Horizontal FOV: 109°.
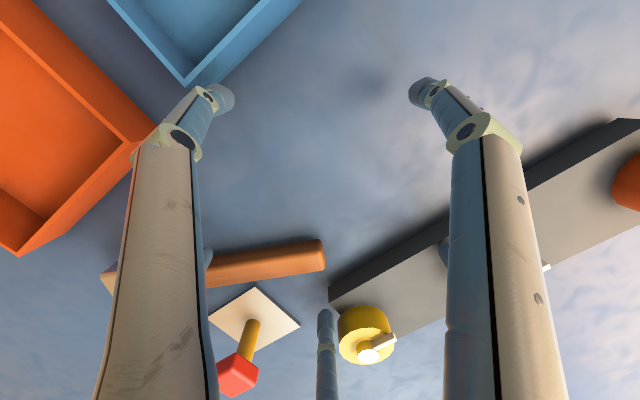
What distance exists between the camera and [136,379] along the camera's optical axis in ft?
0.104

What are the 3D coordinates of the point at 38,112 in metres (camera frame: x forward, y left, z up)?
(0.164, 0.199, 0.062)

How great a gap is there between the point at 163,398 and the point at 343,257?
194 mm

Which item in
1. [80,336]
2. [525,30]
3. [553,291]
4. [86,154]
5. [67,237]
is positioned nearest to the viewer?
[525,30]

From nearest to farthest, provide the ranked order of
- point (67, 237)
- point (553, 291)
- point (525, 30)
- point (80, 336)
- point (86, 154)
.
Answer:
point (525, 30)
point (86, 154)
point (67, 237)
point (553, 291)
point (80, 336)

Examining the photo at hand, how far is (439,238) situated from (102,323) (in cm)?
35.4

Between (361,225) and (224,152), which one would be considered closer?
(224,152)

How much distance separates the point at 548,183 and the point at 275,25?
0.215m

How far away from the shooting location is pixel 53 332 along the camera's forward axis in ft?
0.842

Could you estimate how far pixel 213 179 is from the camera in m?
0.187

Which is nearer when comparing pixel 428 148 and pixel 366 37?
pixel 366 37

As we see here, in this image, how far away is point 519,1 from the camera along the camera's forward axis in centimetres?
14.2

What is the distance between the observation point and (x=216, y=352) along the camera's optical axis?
0.271 meters

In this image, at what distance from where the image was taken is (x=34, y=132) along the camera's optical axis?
0.169m

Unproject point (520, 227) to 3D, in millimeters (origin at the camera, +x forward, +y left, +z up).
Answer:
(45, -39, -5)

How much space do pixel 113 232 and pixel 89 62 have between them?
0.135 m

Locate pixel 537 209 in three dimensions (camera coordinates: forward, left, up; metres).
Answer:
(0.173, -0.163, -0.007)

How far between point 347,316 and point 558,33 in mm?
254

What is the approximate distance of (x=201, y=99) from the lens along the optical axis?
0.098m

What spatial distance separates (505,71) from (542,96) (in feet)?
0.114

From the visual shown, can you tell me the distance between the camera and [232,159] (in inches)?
7.11

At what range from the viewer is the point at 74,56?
144mm

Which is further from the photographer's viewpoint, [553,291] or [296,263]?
[553,291]
